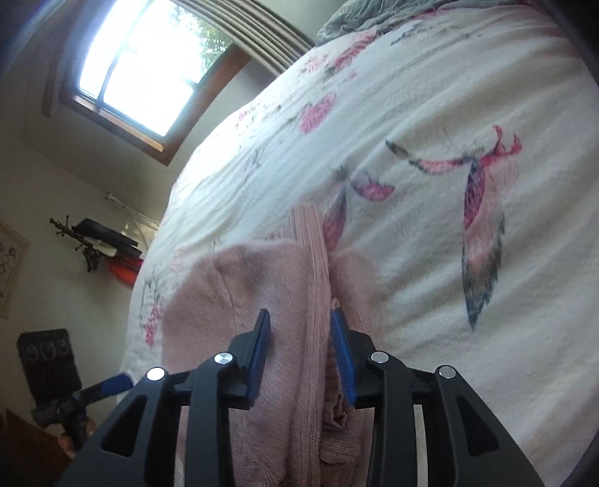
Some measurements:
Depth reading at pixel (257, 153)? 0.415 metres.
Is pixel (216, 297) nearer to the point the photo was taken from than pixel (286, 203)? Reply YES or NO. YES.
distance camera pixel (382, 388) 0.069 metres.
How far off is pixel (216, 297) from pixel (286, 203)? 0.127 metres.
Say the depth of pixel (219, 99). 1.433 metres.
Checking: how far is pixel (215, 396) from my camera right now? 0.062 metres.
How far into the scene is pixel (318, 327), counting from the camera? 0.148 metres.
